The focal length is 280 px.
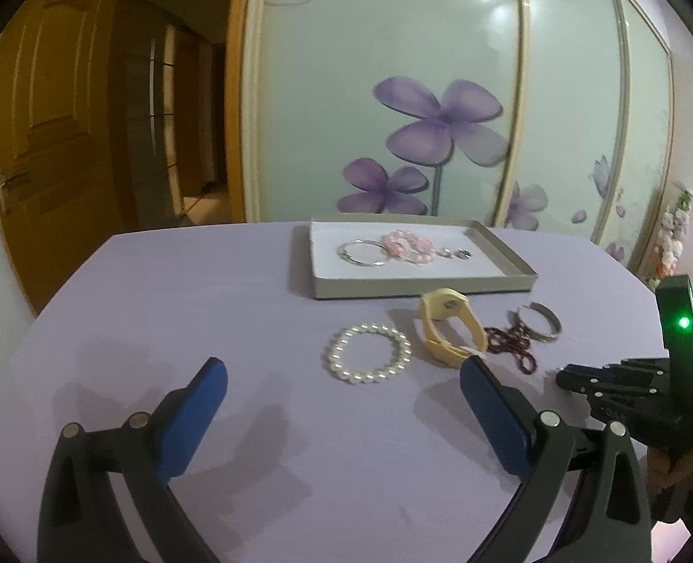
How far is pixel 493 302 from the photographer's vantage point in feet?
1.031

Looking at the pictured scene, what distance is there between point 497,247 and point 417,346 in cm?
27.1

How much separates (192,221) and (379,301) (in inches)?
104.24

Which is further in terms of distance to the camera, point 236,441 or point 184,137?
point 184,137

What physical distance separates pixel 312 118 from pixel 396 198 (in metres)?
0.341

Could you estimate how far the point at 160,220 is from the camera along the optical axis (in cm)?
193.2

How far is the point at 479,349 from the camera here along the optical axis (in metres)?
0.231

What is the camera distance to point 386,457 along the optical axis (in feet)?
0.531

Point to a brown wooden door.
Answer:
(46, 142)

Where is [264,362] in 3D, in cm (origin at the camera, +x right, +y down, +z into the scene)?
(-6.8, 6.8, 22.4)

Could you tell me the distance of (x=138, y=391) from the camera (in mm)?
178

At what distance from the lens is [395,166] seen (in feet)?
2.514

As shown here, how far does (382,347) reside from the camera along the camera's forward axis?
249mm

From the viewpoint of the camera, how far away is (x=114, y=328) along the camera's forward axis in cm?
23.0

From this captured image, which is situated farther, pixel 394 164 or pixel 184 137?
pixel 184 137

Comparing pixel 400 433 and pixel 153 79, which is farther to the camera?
pixel 153 79

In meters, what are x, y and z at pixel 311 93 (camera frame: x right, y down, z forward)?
(-0.090, -0.491, 0.621)

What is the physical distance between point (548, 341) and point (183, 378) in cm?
36.9
